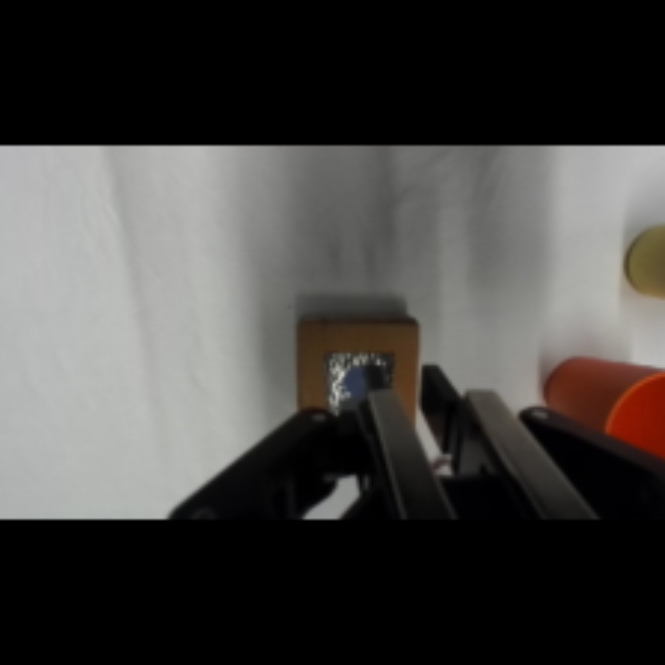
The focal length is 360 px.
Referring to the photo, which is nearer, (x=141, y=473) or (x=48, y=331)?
(x=48, y=331)

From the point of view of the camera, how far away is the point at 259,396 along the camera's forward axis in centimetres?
29.6

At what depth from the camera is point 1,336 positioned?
27.7 centimetres

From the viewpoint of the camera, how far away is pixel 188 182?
265mm

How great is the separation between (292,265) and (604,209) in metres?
0.250

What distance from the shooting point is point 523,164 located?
275 mm

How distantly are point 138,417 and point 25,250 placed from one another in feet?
0.492

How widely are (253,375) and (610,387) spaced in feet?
0.841

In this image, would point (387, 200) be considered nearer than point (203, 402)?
Yes

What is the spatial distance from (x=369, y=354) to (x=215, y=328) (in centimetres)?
12.4

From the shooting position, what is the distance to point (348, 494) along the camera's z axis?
12.13 inches

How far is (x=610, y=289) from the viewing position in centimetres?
29.5

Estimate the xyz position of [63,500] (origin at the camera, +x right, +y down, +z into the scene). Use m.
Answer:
(-0.228, 0.138, 0.303)

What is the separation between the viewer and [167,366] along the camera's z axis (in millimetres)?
288

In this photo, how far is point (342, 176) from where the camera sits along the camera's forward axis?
0.884 feet

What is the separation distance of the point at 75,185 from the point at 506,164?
1.051 feet

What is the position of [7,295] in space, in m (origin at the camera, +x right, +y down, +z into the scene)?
(-0.247, -0.032, 0.272)

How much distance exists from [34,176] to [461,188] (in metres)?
0.315

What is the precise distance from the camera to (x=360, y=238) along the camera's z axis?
0.912 feet

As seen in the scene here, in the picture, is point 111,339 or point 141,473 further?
point 141,473

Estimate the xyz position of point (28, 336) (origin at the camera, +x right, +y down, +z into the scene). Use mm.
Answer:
(-237, 0, 278)
